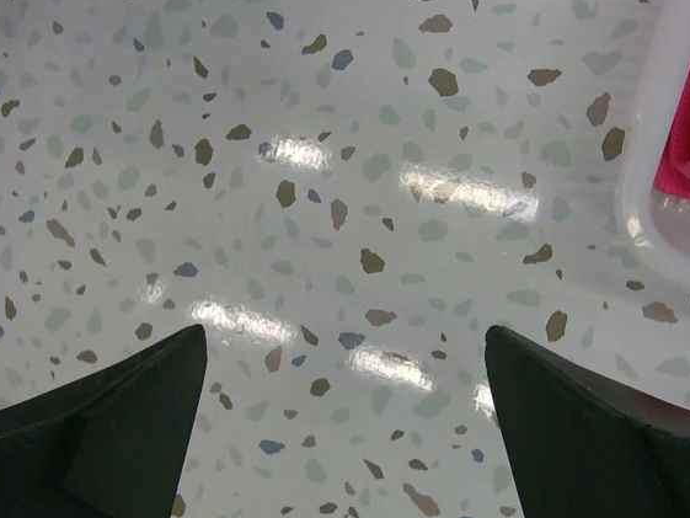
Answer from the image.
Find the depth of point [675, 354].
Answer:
11.6 inches
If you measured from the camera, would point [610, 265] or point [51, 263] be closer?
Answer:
point [610, 265]
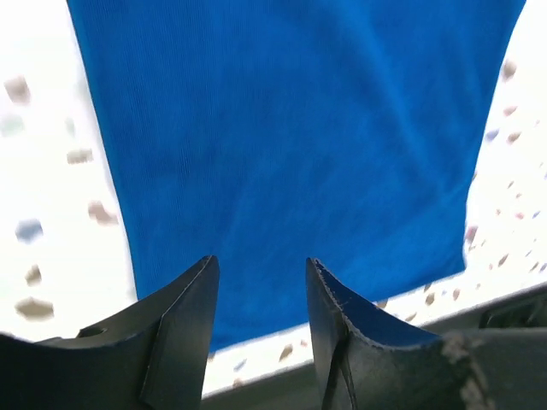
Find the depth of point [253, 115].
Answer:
8.6 inches
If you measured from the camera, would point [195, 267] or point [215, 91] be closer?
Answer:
point [195, 267]
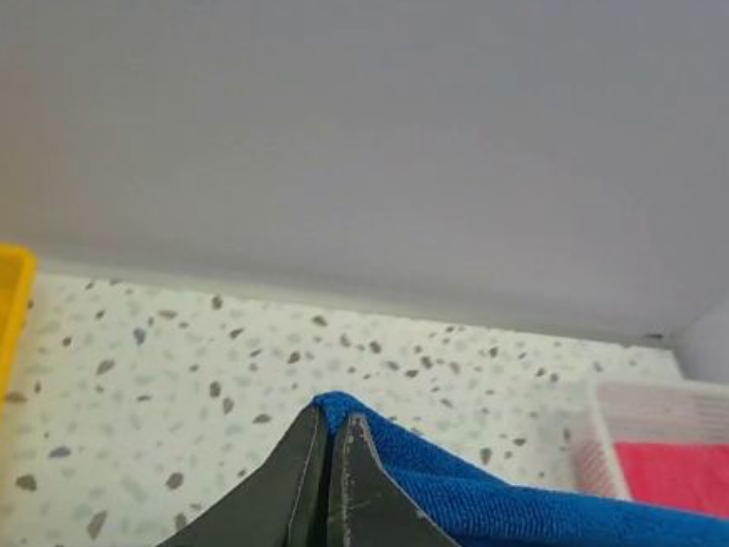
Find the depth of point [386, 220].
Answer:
31.0 inches
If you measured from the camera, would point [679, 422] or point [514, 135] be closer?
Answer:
point [514, 135]
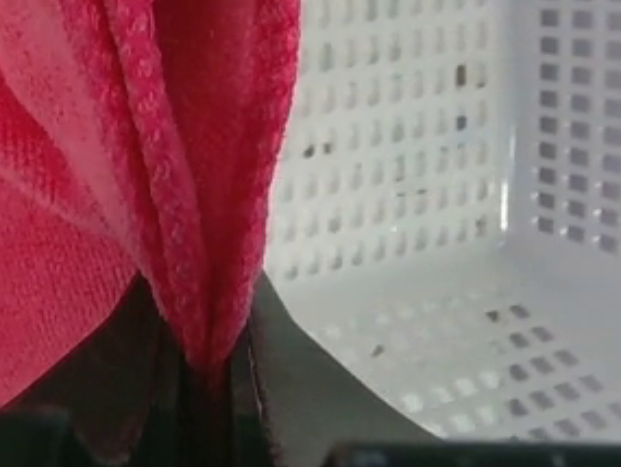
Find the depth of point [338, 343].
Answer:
12.9 inches
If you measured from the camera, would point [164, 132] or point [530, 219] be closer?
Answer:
point [164, 132]
